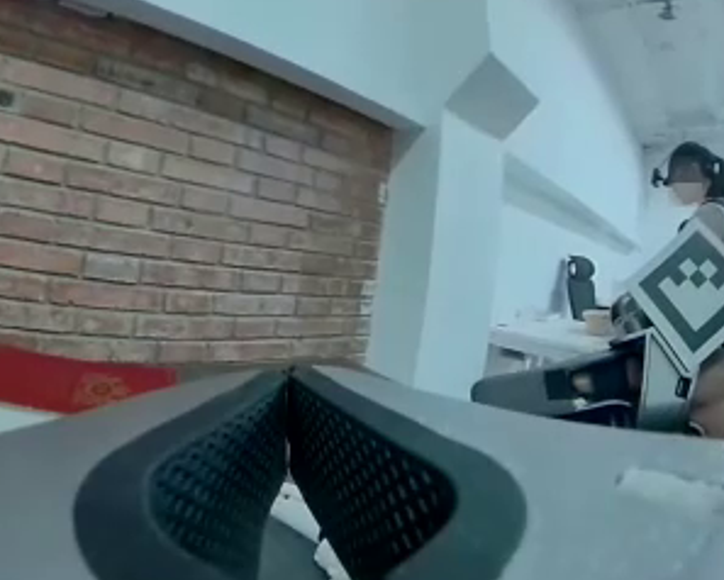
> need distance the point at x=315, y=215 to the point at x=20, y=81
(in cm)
79.6 cm
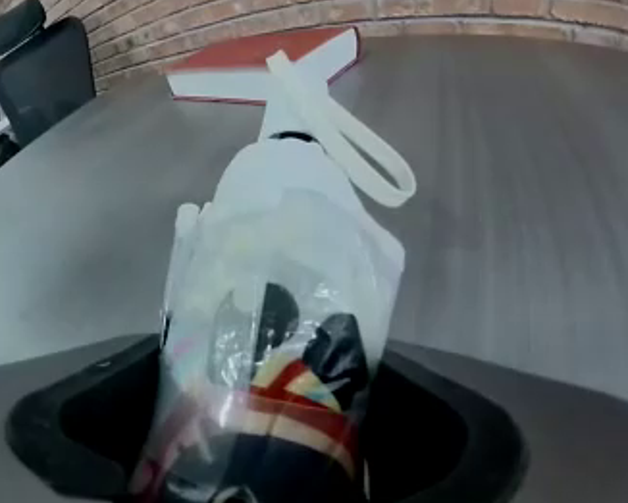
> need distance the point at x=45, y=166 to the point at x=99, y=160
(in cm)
16.6 cm
